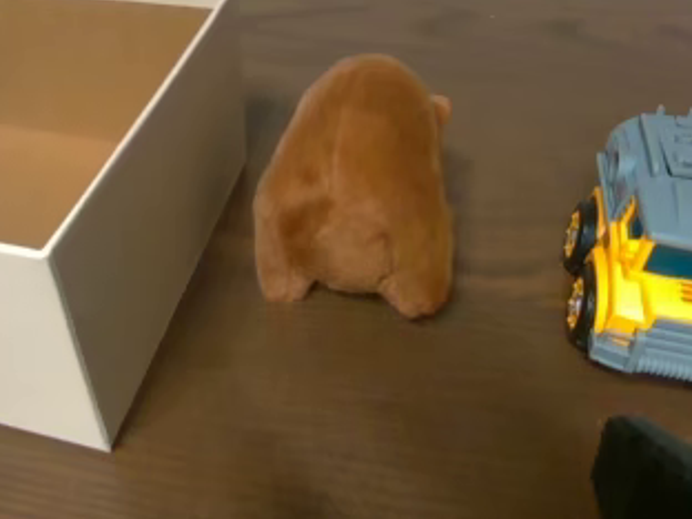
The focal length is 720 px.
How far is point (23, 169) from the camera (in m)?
0.402
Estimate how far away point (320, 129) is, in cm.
28.3
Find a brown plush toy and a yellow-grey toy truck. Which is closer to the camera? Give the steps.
Brown plush toy: at (349, 205), depth ≈ 27.9 cm
Yellow-grey toy truck: at (664, 240), depth ≈ 24.4 cm
Depths: 24.4 < 27.9
Answer: yellow-grey toy truck
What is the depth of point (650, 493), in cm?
8.3
